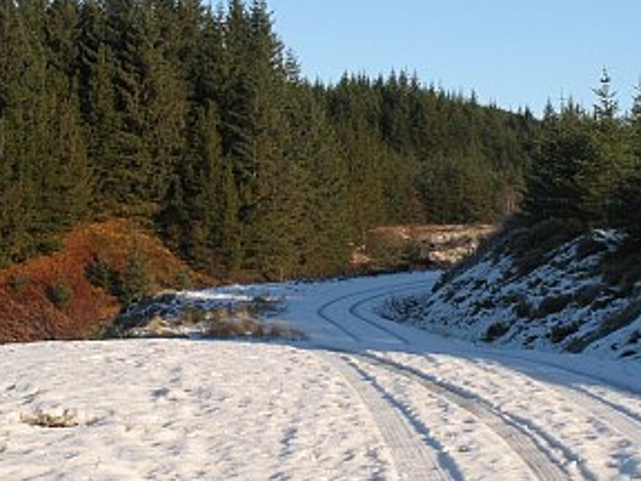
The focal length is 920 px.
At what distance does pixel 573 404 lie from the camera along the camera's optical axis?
11.1 metres

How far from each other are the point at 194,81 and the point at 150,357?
55754mm

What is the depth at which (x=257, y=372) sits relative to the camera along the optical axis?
1457 centimetres

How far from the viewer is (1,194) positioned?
50462 mm

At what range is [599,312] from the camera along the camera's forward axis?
2205 centimetres

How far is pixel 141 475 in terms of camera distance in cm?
855

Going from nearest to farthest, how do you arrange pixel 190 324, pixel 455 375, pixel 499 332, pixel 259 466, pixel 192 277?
pixel 259 466 < pixel 455 375 < pixel 499 332 < pixel 190 324 < pixel 192 277

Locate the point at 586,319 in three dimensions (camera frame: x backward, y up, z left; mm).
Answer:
(-22170, -1891, -6346)

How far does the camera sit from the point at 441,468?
27.5 feet

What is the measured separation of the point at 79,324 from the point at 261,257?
21096 millimetres

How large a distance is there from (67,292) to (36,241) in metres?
5.14

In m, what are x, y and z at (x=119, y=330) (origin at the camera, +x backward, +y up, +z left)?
(-34.68, -3.40, 7.60)

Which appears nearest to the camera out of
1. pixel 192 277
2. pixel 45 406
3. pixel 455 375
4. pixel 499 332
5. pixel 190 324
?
pixel 45 406

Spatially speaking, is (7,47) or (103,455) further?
(7,47)

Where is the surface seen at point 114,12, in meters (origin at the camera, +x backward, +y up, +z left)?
(-68.73, 17.02, 15.39)

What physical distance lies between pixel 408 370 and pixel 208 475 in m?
6.44

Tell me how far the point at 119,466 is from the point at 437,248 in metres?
69.1

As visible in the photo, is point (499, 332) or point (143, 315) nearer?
point (499, 332)

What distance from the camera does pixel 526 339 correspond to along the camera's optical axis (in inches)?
914

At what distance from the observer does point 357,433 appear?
10.1 meters

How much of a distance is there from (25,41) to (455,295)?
3961 cm

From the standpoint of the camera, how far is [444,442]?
30.8ft
